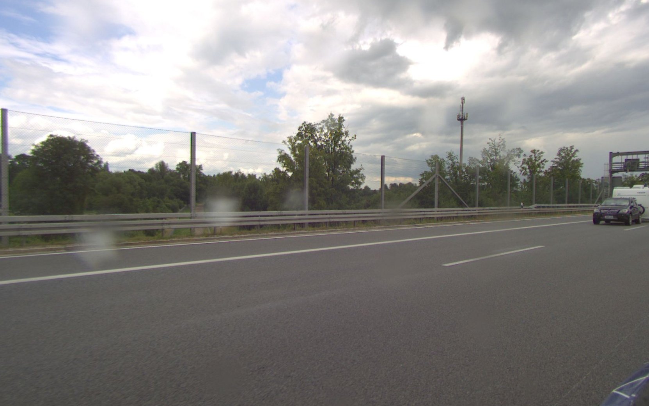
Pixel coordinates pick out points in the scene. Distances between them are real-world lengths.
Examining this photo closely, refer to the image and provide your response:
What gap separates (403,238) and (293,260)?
6.41m

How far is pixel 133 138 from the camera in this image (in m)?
13.9

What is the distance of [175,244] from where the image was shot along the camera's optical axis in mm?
12168

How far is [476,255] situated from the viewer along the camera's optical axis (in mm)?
10192

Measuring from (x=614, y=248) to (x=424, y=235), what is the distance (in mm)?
6004

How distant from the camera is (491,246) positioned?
40.2ft

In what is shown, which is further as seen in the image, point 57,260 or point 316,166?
point 316,166

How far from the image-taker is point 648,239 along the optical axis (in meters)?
14.9

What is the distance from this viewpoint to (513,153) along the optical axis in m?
77.5

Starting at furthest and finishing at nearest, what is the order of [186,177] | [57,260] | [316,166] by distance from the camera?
[316,166], [186,177], [57,260]

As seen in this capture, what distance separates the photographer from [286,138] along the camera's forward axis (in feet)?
126

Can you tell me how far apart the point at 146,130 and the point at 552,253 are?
1389 cm

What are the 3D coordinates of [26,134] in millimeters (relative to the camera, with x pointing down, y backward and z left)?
(-2081, -12042, 9501)

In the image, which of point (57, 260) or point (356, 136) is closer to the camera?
point (57, 260)

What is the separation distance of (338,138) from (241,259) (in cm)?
3434

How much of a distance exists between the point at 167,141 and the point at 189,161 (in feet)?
3.64

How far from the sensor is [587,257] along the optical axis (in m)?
9.94

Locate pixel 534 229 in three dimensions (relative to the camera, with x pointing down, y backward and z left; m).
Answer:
(1.22, -19.01, -10.11)

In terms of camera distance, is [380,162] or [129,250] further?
[380,162]

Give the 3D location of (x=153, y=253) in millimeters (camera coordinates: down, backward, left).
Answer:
(1281, -10052, 4494)

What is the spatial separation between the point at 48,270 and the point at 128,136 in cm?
715

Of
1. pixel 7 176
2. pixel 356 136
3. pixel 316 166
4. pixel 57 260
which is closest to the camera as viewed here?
pixel 57 260

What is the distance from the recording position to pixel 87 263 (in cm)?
861
